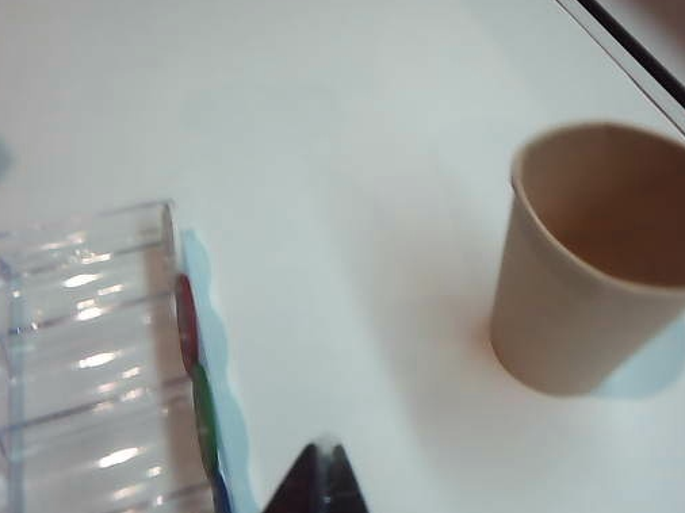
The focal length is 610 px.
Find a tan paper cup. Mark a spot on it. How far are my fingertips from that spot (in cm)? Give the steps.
Where the fingertips would meet: at (323, 446), depth ≈ 9.6 cm
Tan paper cup: at (627, 225), depth ≈ 24.0 cm
Ahead = object depth − fingertip depth = 24.0 − 9.6 = 14.4 cm
Right of the fingertips ≈ 10.4 cm
Down from the fingertips ≈ -3.0 cm
Total distance = √(ahead² + right² + down²) = √(14.4² + 10.4² + (-3.0)²) = 18.0 cm
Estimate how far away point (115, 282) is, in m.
0.266
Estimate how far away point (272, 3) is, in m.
0.425
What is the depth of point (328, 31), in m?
0.408
